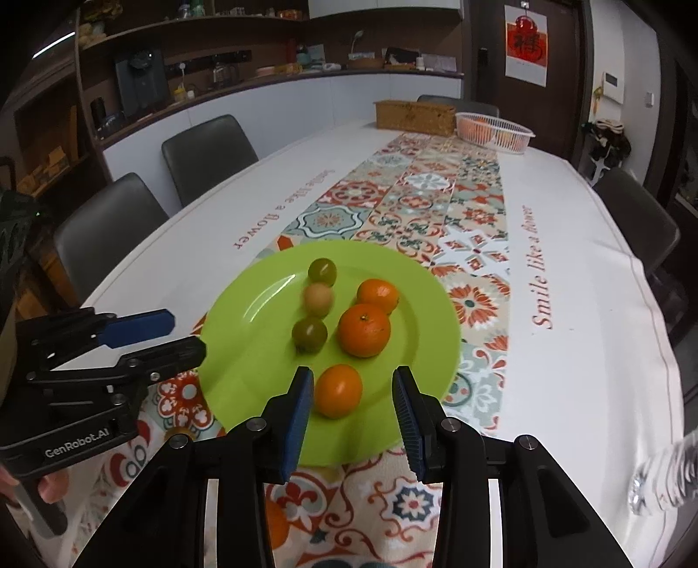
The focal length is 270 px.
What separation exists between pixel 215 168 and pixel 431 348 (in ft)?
3.388

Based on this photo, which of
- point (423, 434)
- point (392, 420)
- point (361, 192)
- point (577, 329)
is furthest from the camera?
point (361, 192)

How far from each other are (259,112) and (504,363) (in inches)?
55.98

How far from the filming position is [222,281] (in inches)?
11.40

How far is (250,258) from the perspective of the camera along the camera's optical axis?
12.37 inches

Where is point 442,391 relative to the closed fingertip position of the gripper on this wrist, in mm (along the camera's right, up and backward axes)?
(58, -23, -36)

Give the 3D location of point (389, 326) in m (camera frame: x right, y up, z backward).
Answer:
(0.027, -0.019, -0.198)

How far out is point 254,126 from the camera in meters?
1.043

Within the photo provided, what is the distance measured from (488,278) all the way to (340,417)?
0.683ft

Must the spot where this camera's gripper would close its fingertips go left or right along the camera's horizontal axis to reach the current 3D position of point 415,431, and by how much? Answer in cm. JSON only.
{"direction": "right", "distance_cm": 1.7}

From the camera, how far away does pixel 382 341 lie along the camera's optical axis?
7.58 inches

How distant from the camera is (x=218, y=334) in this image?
0.215 meters

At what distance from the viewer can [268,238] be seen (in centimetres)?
34.1

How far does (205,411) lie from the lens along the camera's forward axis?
0.603 ft

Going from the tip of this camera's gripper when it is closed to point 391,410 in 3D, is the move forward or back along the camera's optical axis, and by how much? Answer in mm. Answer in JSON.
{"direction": "forward", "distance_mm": 37}

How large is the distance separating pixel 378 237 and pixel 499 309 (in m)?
0.165

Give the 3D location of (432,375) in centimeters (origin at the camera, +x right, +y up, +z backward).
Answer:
(5.6, -5.2, -17.7)

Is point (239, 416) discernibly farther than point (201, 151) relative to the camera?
No

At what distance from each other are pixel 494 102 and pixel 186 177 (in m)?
2.099

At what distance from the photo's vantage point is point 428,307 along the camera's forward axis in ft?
0.724

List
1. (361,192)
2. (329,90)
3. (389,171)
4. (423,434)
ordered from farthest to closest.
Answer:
(329,90)
(389,171)
(361,192)
(423,434)

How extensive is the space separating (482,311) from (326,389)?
164mm

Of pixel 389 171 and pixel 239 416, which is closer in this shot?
pixel 239 416

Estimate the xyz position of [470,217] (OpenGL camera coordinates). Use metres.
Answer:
(0.167, 0.119, -0.347)

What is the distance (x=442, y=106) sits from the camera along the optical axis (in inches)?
26.41

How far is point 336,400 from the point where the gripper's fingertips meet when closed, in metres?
0.041
